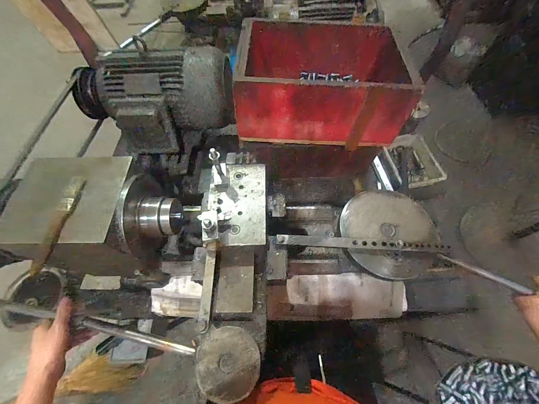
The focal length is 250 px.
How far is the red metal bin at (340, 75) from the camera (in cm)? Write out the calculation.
Edges: (233, 79), (422, 91)
Physical span ≈ 44.6 cm
Span in pixels = √((422 − 233)² + (91 − 79)²) = 189 px
Depth = focal length × physical span ÷ span in pixels = 250 × 44.6 ÷ 189 = 59.0 cm
